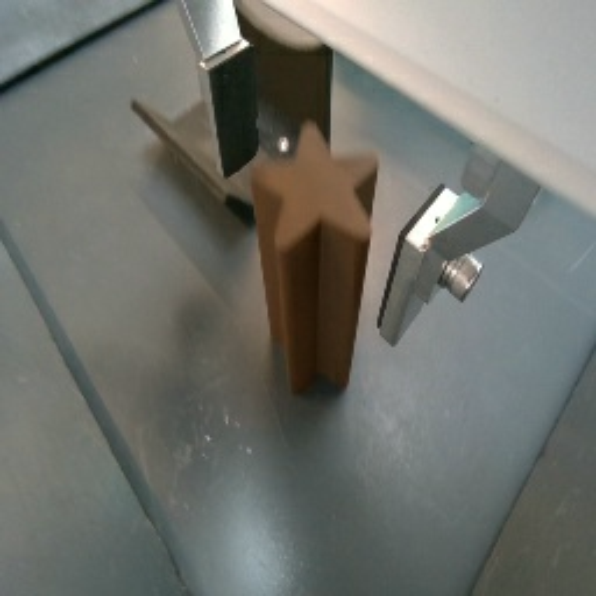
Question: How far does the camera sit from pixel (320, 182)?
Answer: 14.4 cm.

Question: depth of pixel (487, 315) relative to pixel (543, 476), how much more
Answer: 5.3 cm.

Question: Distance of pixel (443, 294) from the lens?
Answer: 23.9 cm.

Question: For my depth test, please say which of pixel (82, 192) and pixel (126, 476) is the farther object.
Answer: Pixel (82, 192).

